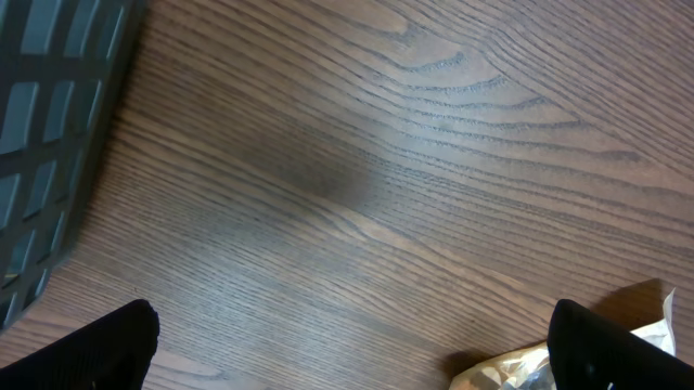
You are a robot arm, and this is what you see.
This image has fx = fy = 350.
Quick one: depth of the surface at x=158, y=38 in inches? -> 8.2in
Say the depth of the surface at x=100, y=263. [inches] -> 9.6in
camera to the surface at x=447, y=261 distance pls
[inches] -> 10.2in
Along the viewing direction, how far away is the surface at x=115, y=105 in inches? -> 8.5in
